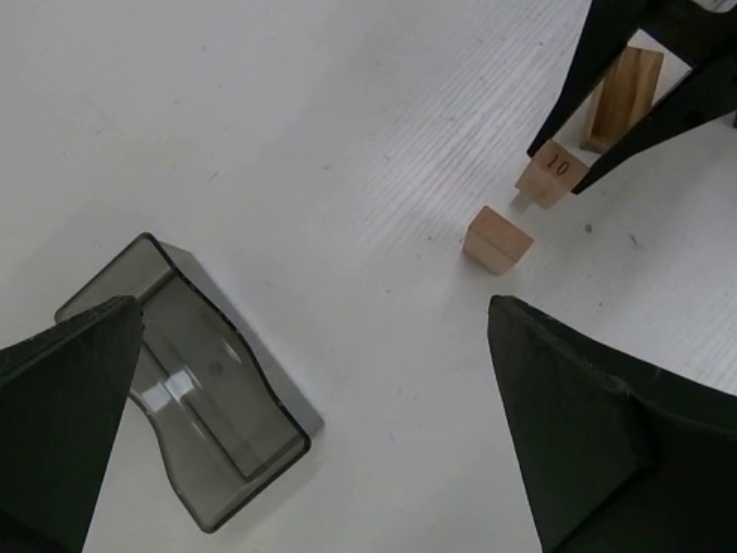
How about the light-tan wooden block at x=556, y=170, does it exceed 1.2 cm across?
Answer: yes
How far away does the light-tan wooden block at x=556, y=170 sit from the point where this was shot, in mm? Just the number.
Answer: 286
